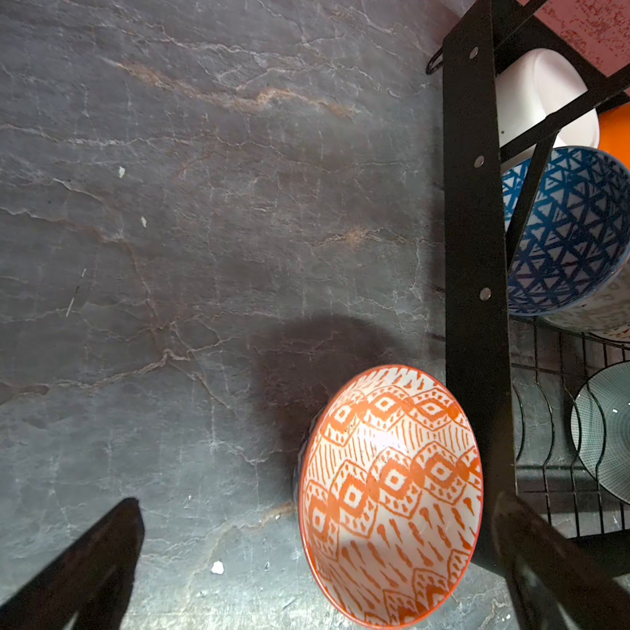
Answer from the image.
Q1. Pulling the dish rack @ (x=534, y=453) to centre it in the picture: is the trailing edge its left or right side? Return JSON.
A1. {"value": "right"}

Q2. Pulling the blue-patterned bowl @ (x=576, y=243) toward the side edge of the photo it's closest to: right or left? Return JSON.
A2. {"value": "right"}

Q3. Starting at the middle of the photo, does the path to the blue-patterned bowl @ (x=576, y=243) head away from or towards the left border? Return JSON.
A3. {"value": "away from"}

